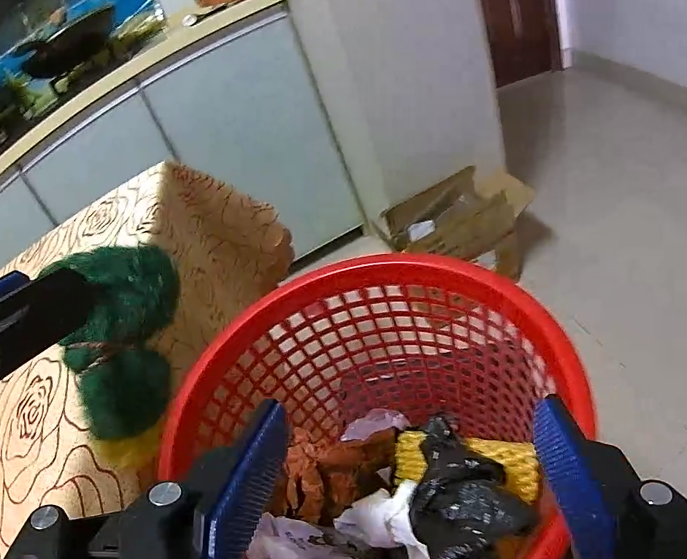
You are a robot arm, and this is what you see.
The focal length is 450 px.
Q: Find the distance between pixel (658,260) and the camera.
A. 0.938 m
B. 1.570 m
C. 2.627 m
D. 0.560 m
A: A
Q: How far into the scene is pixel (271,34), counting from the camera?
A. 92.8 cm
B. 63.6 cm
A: A
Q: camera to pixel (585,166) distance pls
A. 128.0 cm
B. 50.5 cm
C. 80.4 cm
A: A
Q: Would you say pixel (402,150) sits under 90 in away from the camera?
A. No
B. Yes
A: B
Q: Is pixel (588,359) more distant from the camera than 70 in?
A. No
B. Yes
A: A
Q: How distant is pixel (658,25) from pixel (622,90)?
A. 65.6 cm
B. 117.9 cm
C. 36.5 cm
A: C
